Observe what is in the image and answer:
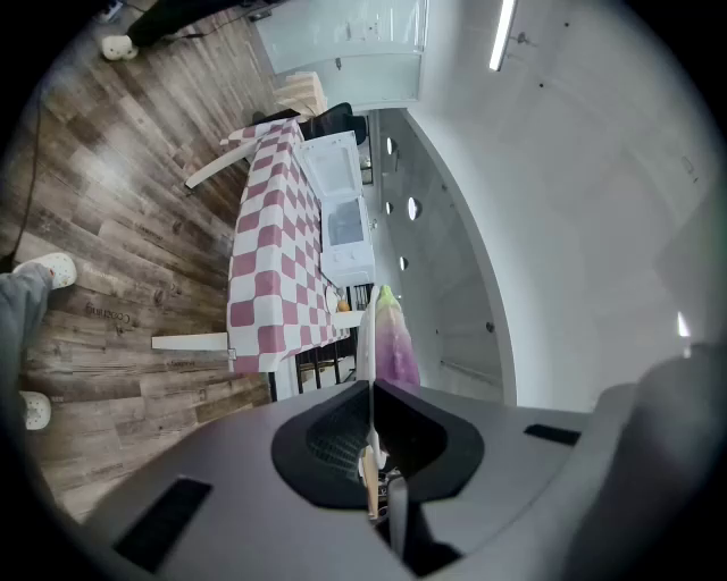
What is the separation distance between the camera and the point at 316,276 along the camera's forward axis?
2.365 ft

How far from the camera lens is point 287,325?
42.4cm

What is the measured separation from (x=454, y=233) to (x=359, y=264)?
11.930ft

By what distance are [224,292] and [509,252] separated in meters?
2.500

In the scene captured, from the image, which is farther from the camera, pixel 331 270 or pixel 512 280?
pixel 512 280

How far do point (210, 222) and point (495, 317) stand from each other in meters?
2.448

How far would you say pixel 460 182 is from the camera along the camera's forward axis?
1.710 m

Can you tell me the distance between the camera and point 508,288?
4.379ft

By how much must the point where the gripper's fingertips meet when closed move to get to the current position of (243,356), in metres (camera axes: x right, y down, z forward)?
(-0.306, 0.107, 0.245)

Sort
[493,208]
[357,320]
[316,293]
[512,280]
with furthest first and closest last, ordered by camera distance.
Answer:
[493,208], [512,280], [357,320], [316,293]

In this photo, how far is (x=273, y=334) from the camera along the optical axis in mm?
361

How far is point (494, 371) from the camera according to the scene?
2.584m

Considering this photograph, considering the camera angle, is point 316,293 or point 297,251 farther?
point 316,293

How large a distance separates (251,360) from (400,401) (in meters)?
0.413

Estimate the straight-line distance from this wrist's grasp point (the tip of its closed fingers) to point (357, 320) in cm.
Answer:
77.8

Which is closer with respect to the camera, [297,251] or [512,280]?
[297,251]

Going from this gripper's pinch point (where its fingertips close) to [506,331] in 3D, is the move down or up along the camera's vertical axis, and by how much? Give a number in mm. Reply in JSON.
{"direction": "down", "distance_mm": 311}

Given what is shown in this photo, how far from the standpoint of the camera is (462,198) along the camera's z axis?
1655mm

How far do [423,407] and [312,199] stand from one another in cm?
94.9

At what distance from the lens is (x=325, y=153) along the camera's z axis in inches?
22.69

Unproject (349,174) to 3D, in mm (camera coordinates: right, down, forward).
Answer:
(-74, -554, 710)

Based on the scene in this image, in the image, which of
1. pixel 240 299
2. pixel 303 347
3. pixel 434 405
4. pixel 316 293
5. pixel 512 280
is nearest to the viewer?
pixel 434 405

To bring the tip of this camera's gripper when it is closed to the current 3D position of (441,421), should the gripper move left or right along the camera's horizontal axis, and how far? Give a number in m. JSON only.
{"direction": "right", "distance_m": 0.023}

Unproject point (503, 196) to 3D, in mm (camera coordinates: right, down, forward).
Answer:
(1717, -1183, 1621)

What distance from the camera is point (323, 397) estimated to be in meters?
0.084

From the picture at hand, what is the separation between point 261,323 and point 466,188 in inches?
92.03

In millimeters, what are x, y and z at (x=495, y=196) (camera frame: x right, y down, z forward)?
(1586, -1159, 1628)
